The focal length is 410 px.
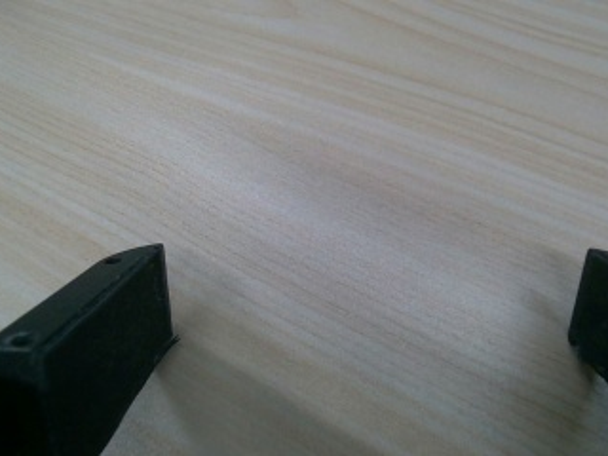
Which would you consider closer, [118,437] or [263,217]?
[118,437]

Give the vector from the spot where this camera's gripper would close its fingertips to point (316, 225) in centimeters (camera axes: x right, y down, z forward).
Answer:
(-1.2, -0.7, 0.1)

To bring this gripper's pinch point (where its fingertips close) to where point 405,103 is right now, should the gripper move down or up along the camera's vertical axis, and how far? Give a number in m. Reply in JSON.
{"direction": "up", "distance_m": 0.046}

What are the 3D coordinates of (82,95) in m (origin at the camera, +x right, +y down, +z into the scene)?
(-0.072, -0.043, 0.138)

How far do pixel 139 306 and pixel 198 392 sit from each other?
1.28 inches

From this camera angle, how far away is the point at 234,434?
93 mm

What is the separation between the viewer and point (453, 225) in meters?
0.110

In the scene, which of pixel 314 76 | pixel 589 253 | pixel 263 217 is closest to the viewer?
pixel 589 253

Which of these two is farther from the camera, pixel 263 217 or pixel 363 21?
pixel 363 21

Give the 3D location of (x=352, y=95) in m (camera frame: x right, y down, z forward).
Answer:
(0.016, -0.042, 0.132)

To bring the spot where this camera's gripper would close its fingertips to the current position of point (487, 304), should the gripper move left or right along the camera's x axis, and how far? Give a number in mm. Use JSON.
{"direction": "right", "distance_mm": 31}

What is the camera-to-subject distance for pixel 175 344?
0.335 feet

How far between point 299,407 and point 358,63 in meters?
0.107

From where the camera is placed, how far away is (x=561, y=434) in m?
0.088

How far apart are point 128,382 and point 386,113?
10.1 cm

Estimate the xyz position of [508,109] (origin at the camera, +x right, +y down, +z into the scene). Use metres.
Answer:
(0.065, -0.038, 0.126)

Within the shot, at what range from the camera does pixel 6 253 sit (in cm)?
11.5

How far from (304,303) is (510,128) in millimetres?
82

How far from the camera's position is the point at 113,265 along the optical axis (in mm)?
76

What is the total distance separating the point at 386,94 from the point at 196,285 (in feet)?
0.272

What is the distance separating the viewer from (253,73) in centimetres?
13.8

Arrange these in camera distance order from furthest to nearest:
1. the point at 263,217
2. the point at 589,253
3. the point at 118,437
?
the point at 263,217
the point at 118,437
the point at 589,253

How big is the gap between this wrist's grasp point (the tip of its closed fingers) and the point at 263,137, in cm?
4.6

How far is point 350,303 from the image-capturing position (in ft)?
0.339

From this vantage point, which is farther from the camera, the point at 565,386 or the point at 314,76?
the point at 314,76

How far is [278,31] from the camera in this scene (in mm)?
147

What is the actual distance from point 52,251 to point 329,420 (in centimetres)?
8.5
